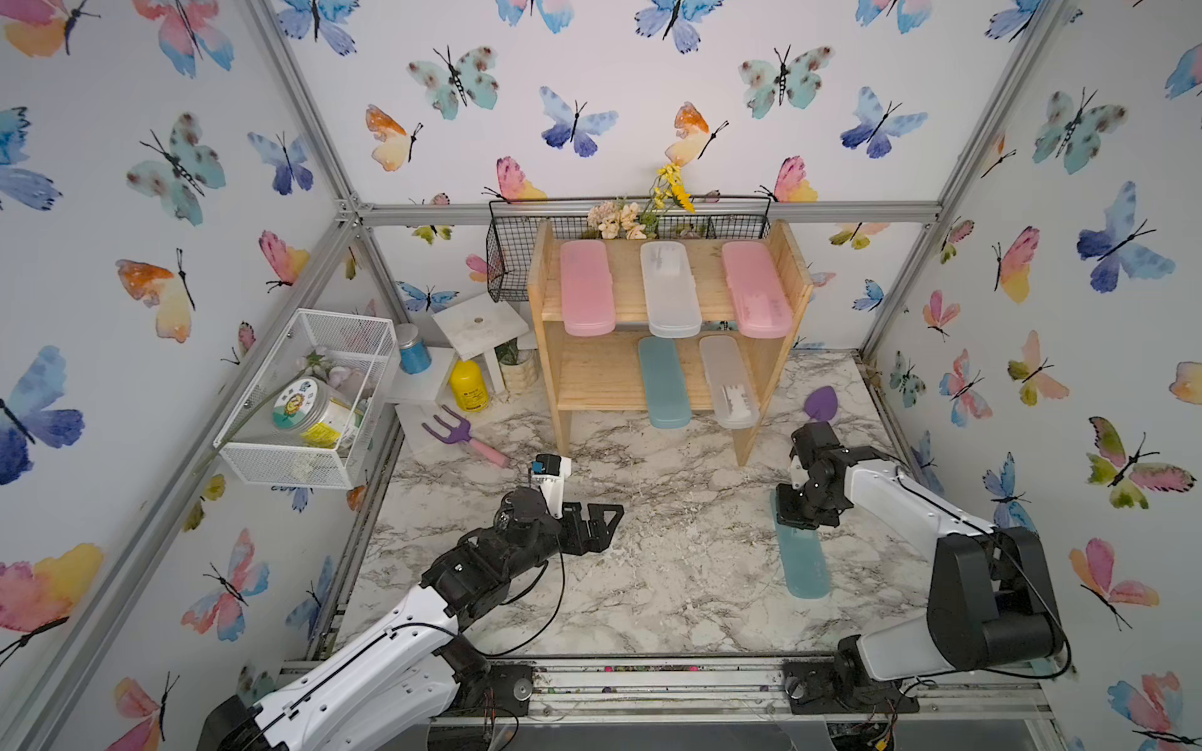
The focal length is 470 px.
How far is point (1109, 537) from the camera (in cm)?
65.0
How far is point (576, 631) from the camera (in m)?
0.81
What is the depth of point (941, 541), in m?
0.47
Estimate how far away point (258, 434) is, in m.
0.64
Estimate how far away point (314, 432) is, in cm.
65.2
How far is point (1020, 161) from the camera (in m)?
0.79
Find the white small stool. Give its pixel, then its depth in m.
(478, 325), 0.973 m
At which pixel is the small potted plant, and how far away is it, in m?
(519, 367), 1.091 m
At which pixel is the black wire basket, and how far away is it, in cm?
(512, 220), 94.3 cm
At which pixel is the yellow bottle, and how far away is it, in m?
(468, 388), 1.035 m
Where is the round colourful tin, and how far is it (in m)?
(303, 403), 0.644 m
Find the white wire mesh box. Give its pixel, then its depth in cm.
(309, 417), 63.4 cm
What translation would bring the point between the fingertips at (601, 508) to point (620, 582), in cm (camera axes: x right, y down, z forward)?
3.2, 16.0, 9.9
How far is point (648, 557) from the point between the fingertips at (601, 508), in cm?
19.6
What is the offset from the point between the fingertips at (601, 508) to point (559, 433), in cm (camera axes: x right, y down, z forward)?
-8.9, -11.0, 16.0
